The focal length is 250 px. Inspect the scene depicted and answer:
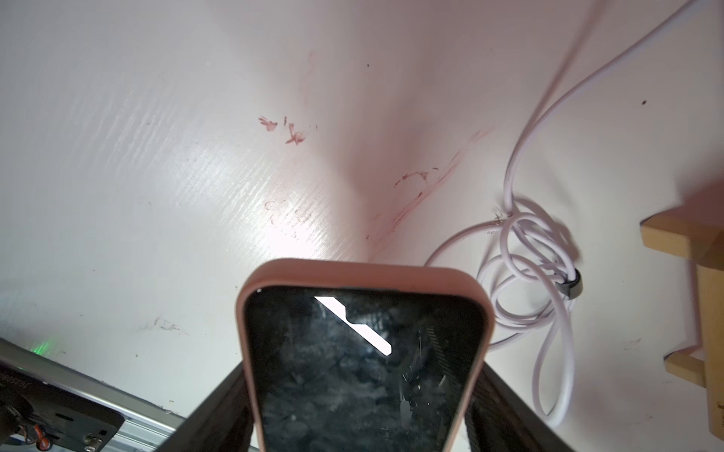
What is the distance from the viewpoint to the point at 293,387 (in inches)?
3.63

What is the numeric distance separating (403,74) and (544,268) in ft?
0.49

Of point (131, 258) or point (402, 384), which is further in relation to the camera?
point (131, 258)

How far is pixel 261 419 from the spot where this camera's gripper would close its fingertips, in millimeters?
43

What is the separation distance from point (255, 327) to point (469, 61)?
0.15 m

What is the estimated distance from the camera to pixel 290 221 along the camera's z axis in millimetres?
167

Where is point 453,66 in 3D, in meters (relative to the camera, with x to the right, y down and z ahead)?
(0.048, -0.077, 0.131)

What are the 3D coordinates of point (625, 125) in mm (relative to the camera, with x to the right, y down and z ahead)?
(153, -53, 146)

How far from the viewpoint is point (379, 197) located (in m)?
0.16

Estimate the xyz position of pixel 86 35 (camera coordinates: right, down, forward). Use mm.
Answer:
(-132, -85, 122)

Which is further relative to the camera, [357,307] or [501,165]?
[501,165]

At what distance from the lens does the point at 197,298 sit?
7.57 inches

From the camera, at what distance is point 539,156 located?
152 millimetres

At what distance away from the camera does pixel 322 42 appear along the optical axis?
0.13 m

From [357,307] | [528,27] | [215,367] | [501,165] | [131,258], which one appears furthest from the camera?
[215,367]

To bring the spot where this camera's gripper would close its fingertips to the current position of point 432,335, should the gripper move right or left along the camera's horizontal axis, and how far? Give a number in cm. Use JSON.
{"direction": "right", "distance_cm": 2.3}

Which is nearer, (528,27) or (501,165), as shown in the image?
(528,27)

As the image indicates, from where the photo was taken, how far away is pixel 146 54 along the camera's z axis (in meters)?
0.13

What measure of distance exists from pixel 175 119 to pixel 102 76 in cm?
3.7

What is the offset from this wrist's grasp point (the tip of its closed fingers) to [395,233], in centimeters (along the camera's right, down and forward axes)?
(2.4, -4.4, 7.7)

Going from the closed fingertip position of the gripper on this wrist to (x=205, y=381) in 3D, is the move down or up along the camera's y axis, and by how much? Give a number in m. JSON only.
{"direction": "down", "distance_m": 0.086}

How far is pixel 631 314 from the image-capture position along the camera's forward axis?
21.1 cm

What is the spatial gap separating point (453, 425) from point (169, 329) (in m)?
0.22

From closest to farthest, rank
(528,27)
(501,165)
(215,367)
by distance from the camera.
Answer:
(528,27) < (501,165) < (215,367)

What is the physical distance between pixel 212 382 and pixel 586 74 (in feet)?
1.14

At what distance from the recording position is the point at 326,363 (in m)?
0.09

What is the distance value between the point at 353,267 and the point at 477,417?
0.199ft
